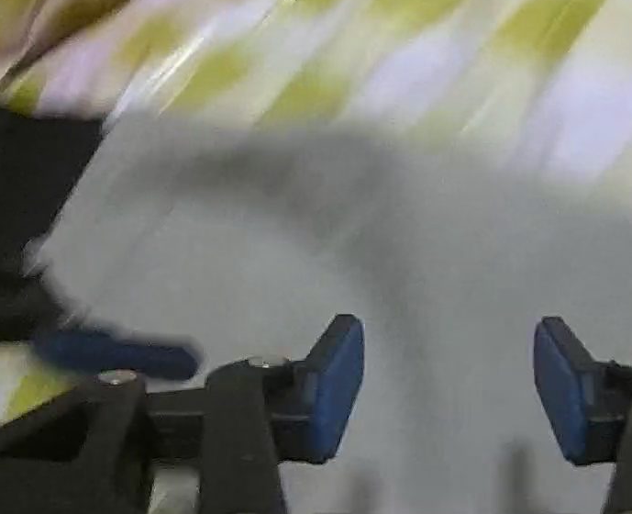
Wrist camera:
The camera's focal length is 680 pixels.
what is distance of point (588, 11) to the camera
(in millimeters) 326mm
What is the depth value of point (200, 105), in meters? 0.453m
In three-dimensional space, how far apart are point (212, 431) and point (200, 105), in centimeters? 39.5cm
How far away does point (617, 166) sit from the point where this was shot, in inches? 10.3in
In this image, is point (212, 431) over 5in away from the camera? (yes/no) no
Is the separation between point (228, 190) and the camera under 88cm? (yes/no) yes
